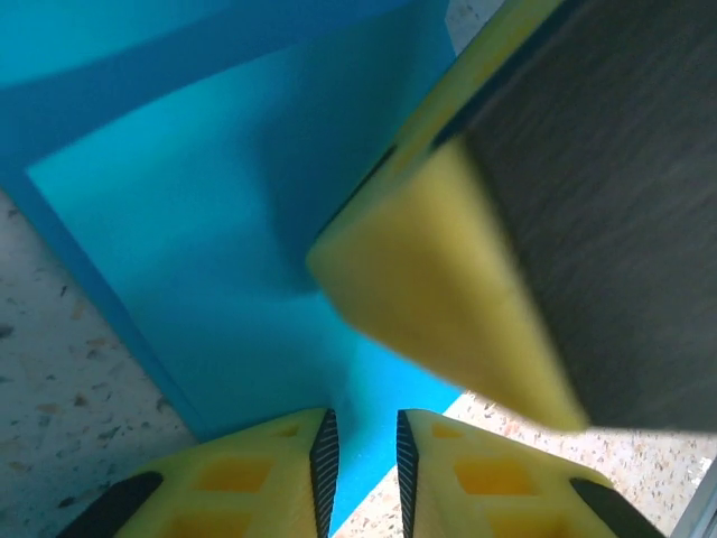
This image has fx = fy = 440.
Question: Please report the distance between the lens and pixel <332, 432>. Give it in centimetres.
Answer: 8.5 centimetres

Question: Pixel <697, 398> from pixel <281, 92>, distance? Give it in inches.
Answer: 3.0 inches

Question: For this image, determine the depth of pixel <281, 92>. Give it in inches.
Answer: 3.2 inches

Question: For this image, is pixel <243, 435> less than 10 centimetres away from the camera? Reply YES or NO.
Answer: YES

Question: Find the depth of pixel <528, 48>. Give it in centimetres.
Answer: 3.1 centimetres

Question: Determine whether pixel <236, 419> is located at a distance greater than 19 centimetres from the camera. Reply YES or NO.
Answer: NO

